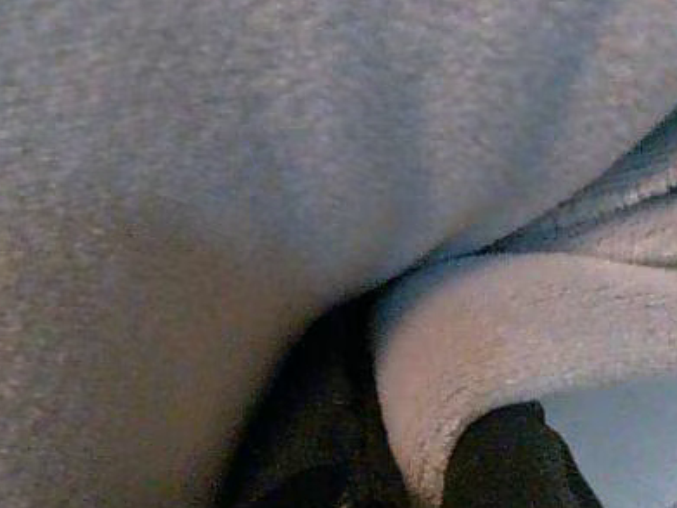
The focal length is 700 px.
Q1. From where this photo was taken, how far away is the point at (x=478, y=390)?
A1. approx. 6.4 centimetres

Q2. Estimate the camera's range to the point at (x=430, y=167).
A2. approx. 6.2 centimetres

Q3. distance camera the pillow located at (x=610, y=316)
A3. approx. 6.9 centimetres

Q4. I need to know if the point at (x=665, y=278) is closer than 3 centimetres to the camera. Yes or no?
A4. no

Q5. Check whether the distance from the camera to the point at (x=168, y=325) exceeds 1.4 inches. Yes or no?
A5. yes

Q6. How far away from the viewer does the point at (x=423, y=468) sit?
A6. approx. 6.3 centimetres

